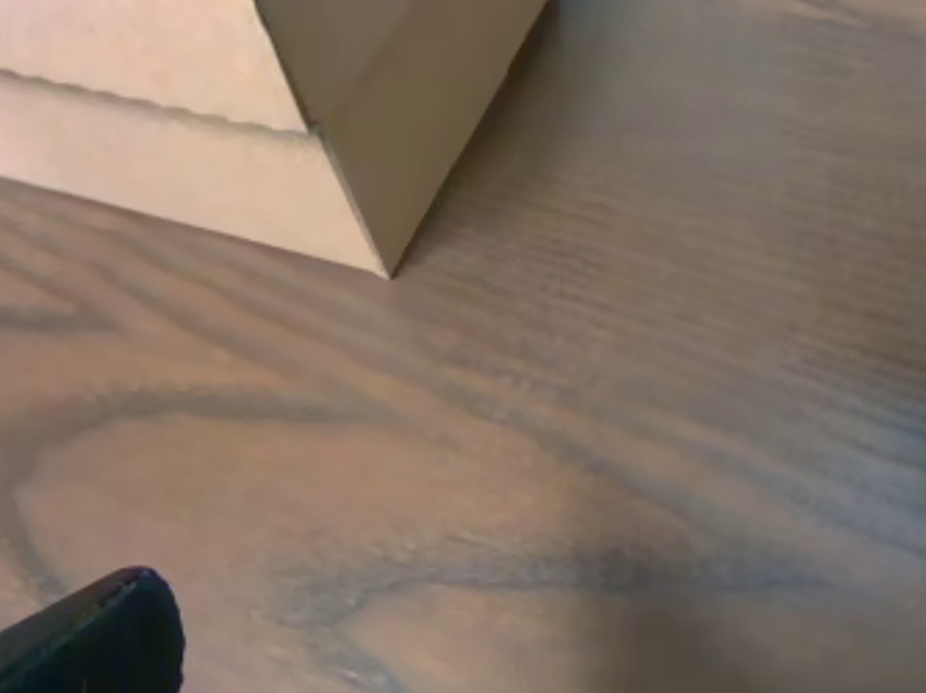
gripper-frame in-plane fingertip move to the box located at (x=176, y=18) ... left 3.3 inches / up 2.0 inches
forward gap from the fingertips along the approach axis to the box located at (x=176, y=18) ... 4.5 inches
